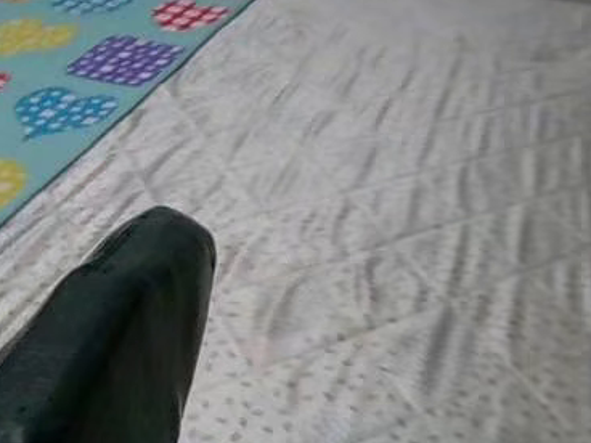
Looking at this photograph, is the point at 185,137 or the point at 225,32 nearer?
the point at 185,137

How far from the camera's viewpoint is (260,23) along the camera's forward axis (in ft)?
3.62

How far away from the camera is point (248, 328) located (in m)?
0.59

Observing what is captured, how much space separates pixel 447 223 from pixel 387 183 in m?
0.09

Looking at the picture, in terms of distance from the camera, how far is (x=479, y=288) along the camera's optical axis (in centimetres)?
62.6

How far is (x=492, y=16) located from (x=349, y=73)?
0.38 metres

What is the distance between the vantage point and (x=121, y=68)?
3.185ft

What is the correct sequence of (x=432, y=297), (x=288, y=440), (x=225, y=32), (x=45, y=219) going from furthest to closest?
(x=225, y=32), (x=45, y=219), (x=432, y=297), (x=288, y=440)

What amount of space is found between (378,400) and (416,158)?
35.9cm

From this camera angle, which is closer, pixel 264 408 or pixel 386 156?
pixel 264 408

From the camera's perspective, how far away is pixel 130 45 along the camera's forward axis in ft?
3.36

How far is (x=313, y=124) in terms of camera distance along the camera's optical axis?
857mm

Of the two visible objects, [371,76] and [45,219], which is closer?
[45,219]

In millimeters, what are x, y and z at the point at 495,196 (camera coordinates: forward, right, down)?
(740, 232, -28)

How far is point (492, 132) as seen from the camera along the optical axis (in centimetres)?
84.8

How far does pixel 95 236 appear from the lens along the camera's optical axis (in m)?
0.69

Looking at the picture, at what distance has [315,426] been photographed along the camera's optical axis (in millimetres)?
511

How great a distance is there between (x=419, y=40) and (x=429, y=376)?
0.69 m

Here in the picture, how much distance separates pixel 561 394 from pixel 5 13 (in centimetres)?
99.9

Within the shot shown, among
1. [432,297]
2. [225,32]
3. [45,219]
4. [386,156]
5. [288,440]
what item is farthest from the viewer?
[225,32]

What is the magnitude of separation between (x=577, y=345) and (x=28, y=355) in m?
0.58

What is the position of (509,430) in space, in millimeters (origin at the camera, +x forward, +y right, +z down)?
(504, 169, 166)

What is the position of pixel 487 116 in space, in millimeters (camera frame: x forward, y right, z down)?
(882, 265, -145)
